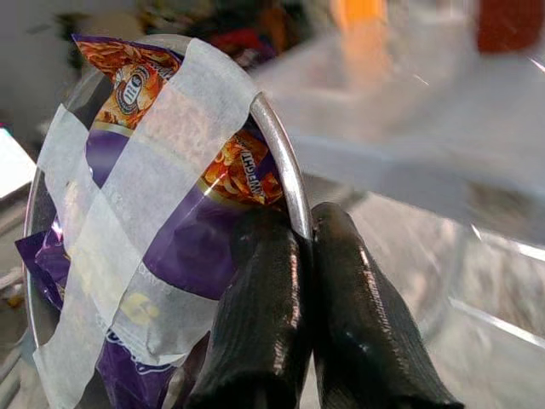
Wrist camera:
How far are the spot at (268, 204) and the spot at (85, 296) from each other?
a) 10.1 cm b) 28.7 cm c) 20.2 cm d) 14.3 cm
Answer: a) 10.1 cm
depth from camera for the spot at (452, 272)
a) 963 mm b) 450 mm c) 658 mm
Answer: a) 963 mm
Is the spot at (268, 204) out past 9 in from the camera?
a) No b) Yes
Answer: a) No
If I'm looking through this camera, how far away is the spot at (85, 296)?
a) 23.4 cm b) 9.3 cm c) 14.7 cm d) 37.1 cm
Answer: c) 14.7 cm
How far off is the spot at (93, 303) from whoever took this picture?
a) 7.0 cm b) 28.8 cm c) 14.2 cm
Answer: c) 14.2 cm
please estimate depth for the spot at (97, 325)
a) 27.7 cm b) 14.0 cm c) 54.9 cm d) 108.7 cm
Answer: b) 14.0 cm
